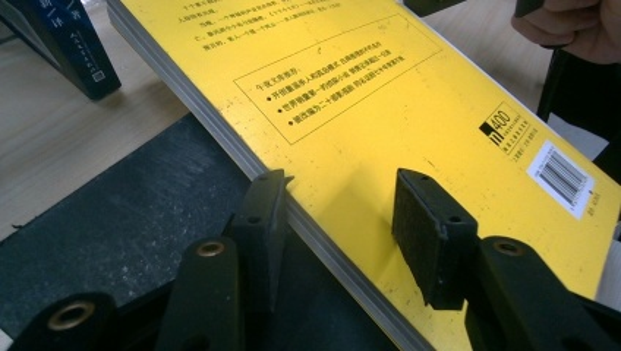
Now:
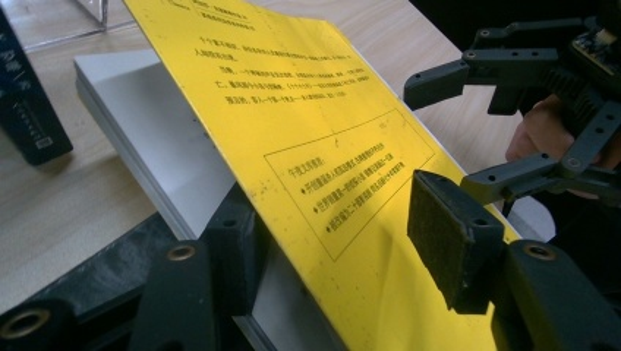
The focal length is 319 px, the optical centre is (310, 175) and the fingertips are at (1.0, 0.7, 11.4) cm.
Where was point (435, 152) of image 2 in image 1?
[443, 49]
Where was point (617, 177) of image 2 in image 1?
out of view
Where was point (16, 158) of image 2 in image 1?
[80, 98]
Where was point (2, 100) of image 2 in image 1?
[62, 29]
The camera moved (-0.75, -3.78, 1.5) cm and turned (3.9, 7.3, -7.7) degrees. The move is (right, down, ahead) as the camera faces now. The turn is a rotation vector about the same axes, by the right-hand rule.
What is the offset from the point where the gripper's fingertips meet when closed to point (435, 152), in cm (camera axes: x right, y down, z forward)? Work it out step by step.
Same point in image 1: (443, 49)
Lens distortion: small
With the camera's turn undone = (443, 49) rotated by (-3.9, -7.3, 7.7) degrees = (408, 93)
Shift in y = 93 - 152 = -59 px
Pixels from centre = 93 - 175 = -82 px
Depth = (focal length * move down - pixels from centre * move ahead) / shift = (319 * (-3.78) - (-82) * 1.5) / (-59) = (-1205.82 - (-123)) / (-59) = -1082.82 / (-59) = 18.4 cm
Right of the camera = (x - centre x) * depth / focal length = (435 - 310) * 18.4 / 319 = 7.2 cm
Down from the camera = (y - centre y) * depth / focal length = (152 - 175) * 18.4 / 319 = -1.3 cm
From the fingertips = (right, down, depth) - fingertips = (7.2, -1.3, 18.4) - (1.0, 0.7, 11.4) = (6.2, -2.0, 7.0) cm
Between the fingers? no
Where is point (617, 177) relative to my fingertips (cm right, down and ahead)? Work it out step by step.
Same point in image 1: out of view, so can't triangulate
Depth by eye ~ 13.9 cm
Right of the camera = (x - centre x) * depth / focal length = (617 - 310) * 13.9 / 319 = 13.4 cm
Down from the camera = (y - centre y) * depth / focal length = (177 - 175) * 13.9 / 319 = 0.1 cm
From the fingertips = (right, down, depth) - fingertips = (13.4, 0.1, 13.9) - (1.0, 0.7, 11.4) = (12.4, -0.6, 2.5) cm
Between the fingers? no
